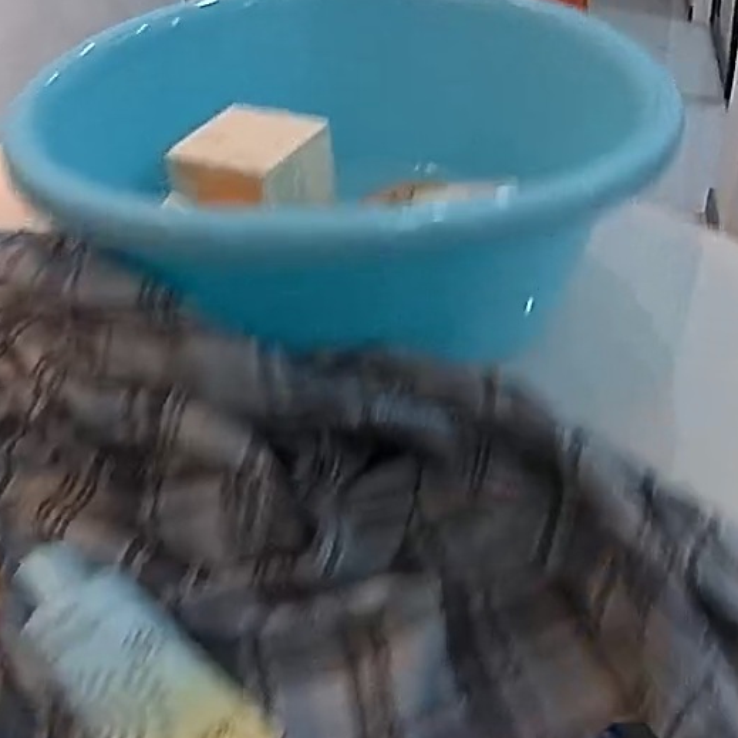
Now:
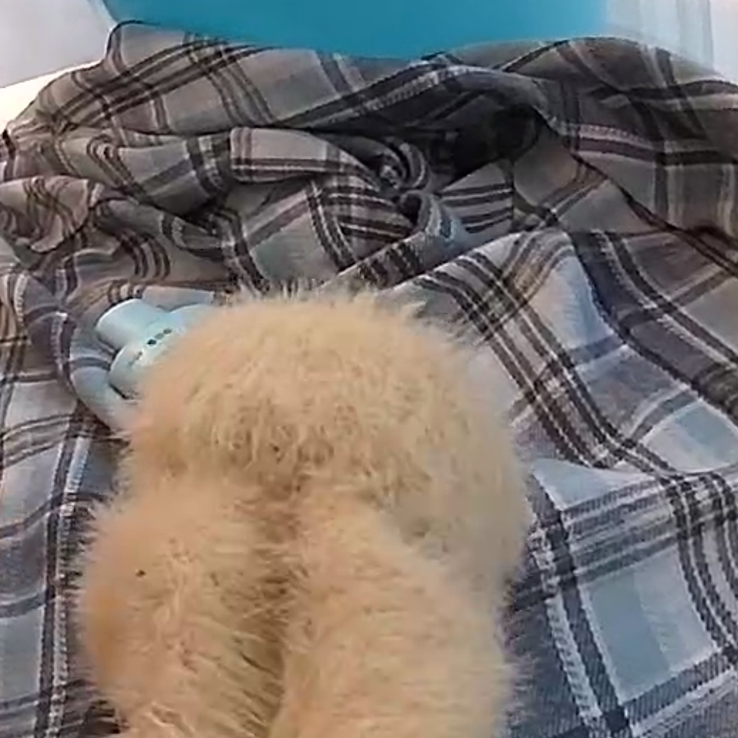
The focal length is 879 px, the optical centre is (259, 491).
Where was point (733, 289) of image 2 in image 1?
[572, 661]
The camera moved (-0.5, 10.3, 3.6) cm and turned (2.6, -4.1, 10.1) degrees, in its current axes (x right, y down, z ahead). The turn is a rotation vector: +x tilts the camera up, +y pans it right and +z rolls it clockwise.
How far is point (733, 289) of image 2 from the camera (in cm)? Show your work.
Match in image 1: (572, 661)
Lens distortion: too large to triangulate
Estimated depth ≈ 21.8 cm
